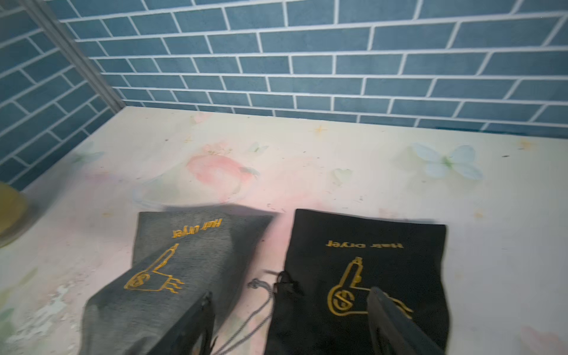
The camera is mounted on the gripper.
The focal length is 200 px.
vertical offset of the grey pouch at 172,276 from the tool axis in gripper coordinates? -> The up/down move of the end effector in its own frame that lines it up with the grey pouch at 172,276 is 9.8 centimeters down.
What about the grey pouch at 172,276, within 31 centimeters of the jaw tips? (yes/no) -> yes
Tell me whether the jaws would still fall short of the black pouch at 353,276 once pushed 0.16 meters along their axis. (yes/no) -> no
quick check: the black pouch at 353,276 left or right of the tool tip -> In this image, the black pouch at 353,276 sits on the gripper's right.
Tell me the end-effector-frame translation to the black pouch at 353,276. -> The fingertips will meet the black pouch at 353,276 after a gripper-frame move of 6.8 centimeters to the right, 8.5 centimeters down and 8.4 centimeters forward.
